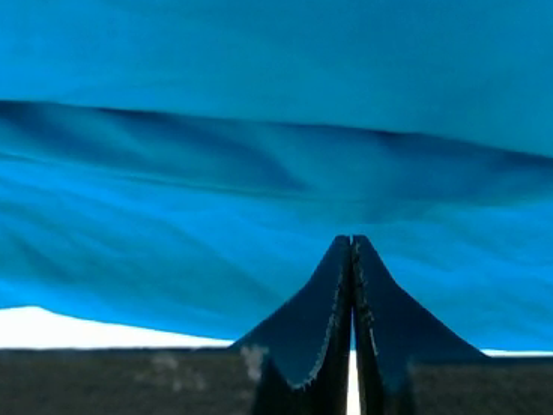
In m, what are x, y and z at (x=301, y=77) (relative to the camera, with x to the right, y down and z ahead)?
(0.005, -0.027, 0.122)

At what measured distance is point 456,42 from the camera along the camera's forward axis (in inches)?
4.34

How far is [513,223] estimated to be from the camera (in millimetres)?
144

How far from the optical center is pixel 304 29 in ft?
0.37

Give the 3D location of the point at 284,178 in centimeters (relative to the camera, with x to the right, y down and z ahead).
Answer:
(0.2, -0.7, 14.6)

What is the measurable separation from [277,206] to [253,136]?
0.02 metres

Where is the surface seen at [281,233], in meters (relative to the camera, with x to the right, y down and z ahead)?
(0.002, 0.007, 0.164)

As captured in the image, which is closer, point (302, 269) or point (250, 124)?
point (250, 124)

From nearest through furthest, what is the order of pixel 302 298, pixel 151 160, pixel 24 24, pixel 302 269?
1. pixel 302 298
2. pixel 24 24
3. pixel 151 160
4. pixel 302 269

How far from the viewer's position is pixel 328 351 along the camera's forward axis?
8.0 centimetres

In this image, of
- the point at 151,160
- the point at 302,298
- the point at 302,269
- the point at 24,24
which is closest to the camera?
the point at 302,298

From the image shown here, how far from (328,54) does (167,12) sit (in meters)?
0.03

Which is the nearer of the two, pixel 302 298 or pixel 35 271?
pixel 302 298

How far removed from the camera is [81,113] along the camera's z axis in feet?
0.49

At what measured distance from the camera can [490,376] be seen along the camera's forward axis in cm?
3.2

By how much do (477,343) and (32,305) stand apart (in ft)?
0.47

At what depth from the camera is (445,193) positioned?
0.14 metres

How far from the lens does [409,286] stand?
171mm

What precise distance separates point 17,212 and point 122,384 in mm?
152

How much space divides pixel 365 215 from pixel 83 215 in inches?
3.05

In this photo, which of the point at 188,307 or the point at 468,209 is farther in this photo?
the point at 188,307

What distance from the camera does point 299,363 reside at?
0.244ft

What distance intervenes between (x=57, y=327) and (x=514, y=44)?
0.19 metres
